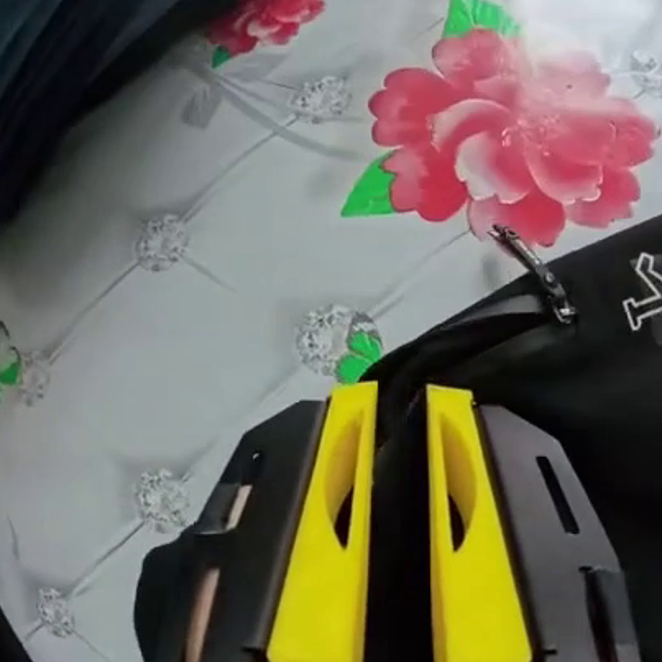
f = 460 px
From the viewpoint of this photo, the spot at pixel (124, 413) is 24.9 cm away.
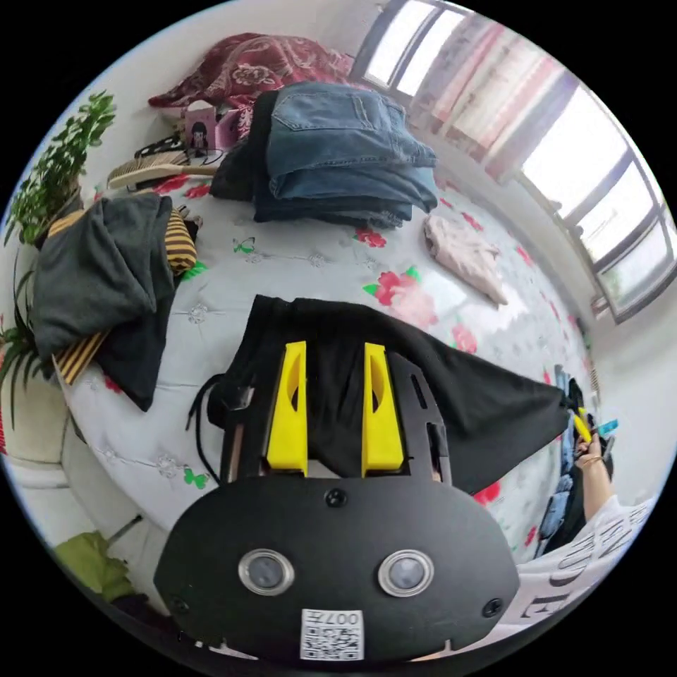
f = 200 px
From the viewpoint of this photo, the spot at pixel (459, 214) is 73.5 cm away.
